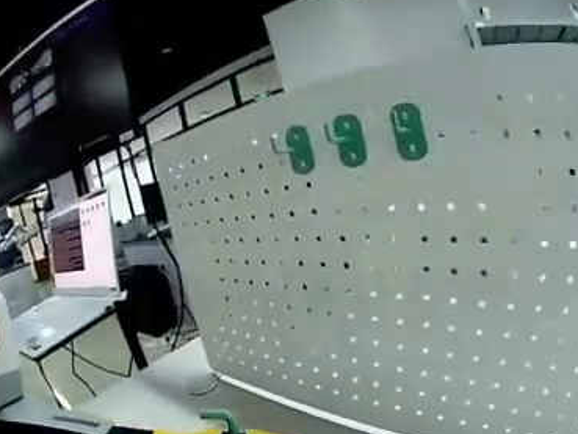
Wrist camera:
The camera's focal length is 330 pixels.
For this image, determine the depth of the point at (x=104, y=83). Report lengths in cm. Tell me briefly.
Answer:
Close to 51.1 cm.
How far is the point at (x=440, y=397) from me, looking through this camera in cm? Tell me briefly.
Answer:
26.4 cm.
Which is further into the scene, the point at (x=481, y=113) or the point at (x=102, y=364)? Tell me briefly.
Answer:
The point at (x=102, y=364) is more distant.
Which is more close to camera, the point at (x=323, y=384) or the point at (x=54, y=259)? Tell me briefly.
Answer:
Closer: the point at (x=323, y=384)
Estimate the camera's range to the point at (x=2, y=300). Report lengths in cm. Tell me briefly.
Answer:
The point at (x=2, y=300) sits about 11.0 cm away.
